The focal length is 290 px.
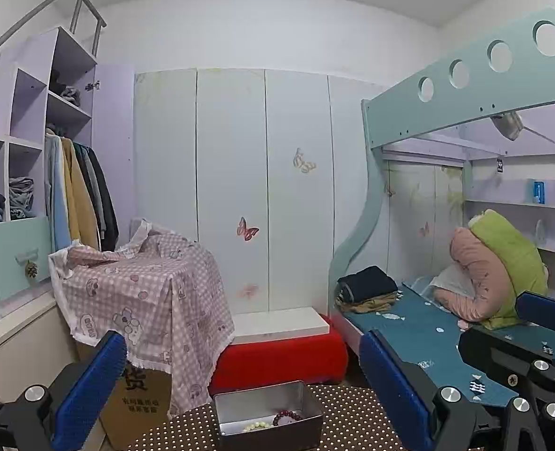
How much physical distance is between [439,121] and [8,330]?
1.717 meters

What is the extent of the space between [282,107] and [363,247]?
0.997 metres

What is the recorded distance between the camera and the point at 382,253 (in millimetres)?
1842

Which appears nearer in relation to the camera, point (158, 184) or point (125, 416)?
point (125, 416)

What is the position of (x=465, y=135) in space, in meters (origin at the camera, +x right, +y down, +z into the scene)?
(1.507, -0.736, 1.890)

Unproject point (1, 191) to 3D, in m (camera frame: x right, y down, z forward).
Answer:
(-0.895, -0.144, 0.632)

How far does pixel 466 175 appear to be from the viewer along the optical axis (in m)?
1.907

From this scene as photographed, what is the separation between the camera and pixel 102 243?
4.147 feet

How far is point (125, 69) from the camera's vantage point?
1.377 meters

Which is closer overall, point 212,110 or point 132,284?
point 132,284

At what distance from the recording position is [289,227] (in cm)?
172.2

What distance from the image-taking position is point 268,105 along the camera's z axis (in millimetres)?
1643

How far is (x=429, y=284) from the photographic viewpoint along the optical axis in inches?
62.33

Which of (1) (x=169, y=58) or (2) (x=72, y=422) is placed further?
(1) (x=169, y=58)

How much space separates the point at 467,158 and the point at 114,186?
8.085 ft

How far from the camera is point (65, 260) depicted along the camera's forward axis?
0.807 m

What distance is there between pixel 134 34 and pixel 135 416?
7.009 feet

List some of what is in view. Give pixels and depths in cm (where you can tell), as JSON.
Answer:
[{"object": "pale bead bracelet", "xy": [258, 425]}, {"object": "dark red bead bracelet", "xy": [288, 417]}, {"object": "cardboard box", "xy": [134, 407], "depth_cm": 88.2}, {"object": "white board", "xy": [281, 324], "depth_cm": 153.5}, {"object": "pink checked cloth", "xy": [149, 293], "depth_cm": 83.5}]
